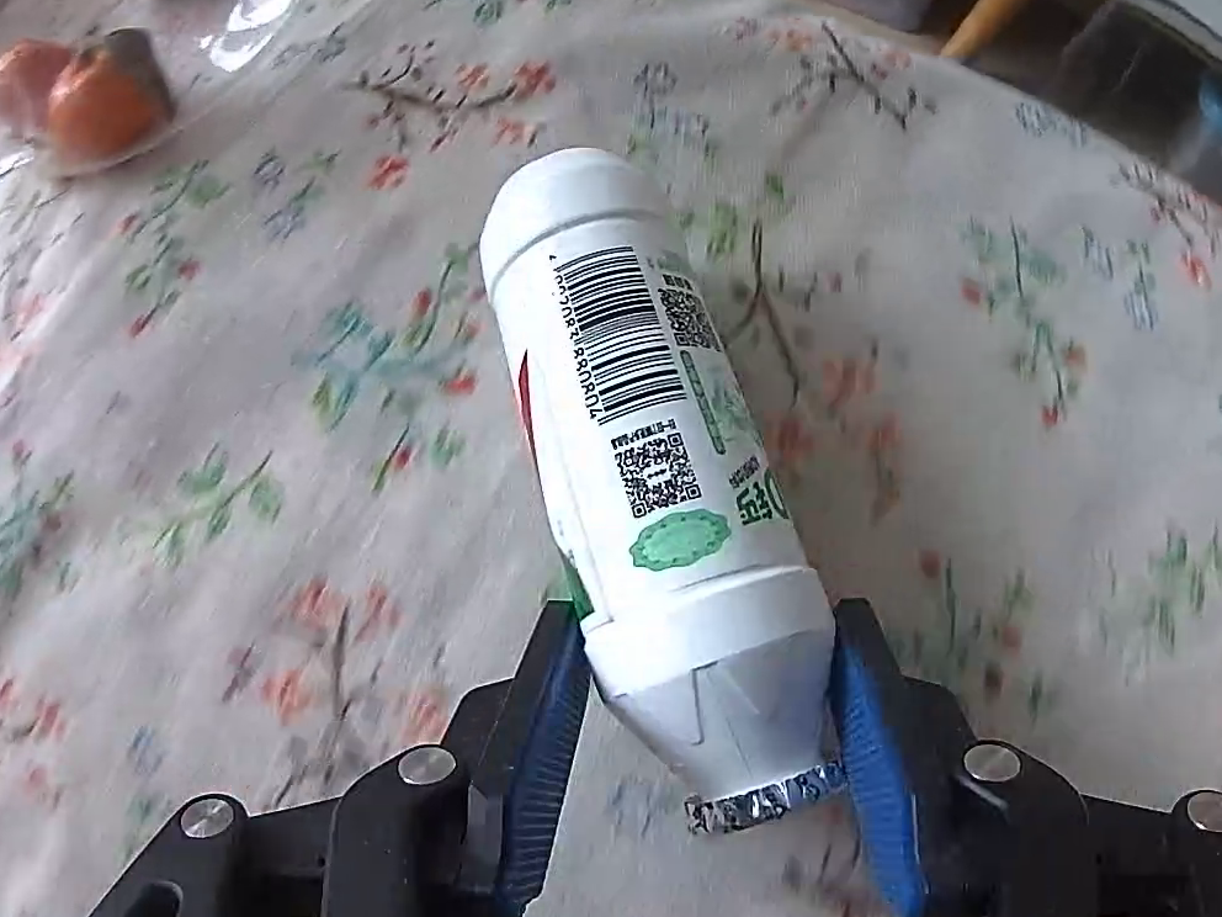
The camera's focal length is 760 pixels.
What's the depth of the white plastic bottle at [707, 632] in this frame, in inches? The depth is 3.8 in.
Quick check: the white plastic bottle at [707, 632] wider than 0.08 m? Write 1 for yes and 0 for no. 0
